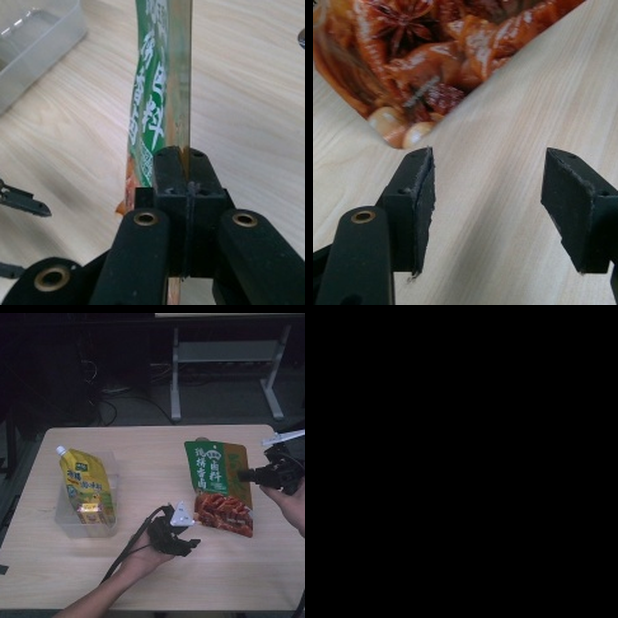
What's the range from the camera to the point at (118, 65)?
38.2 cm
Is the point at (237, 37) in front of the point at (13, 245), as seen from the camera? (Y/N)
N
How far does the camera sit from the point at (97, 144)?
32.9 cm
What's nearer the camera in this picture, the point at (127, 67) or the point at (293, 179)?
the point at (293, 179)
The point at (96, 235) is how far from the camera?
28.0 cm
